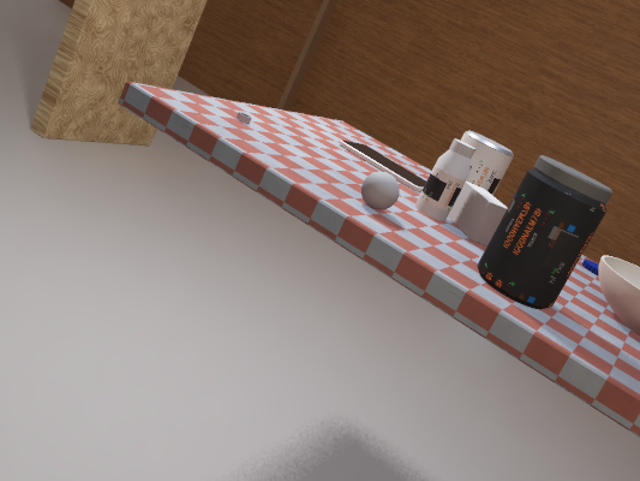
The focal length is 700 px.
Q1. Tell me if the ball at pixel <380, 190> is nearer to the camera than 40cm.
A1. No

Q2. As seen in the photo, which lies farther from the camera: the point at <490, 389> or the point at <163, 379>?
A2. point at <490, 389>

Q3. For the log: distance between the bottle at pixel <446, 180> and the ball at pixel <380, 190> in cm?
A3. 14

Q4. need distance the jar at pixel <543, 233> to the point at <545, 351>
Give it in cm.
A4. 11

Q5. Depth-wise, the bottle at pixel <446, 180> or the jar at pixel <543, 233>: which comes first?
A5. jar

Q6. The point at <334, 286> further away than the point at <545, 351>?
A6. Yes

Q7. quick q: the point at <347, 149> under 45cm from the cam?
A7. No

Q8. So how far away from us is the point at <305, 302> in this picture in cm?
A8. 209

